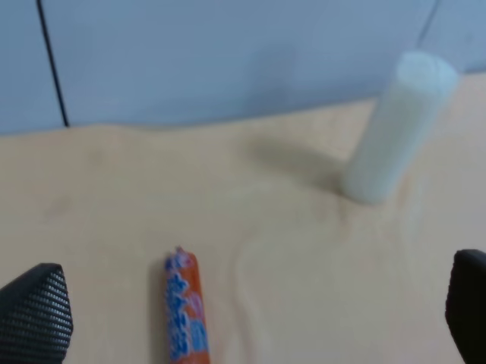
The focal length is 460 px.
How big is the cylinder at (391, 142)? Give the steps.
Physical span ≈ 14.8 cm
Edge pixels: (360, 202), (436, 57)
Apparent span = √((436 − 360)² + (202 − 57)²) = 164 px
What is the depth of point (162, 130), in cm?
47.7
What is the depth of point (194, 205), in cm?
41.9
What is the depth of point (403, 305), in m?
0.384
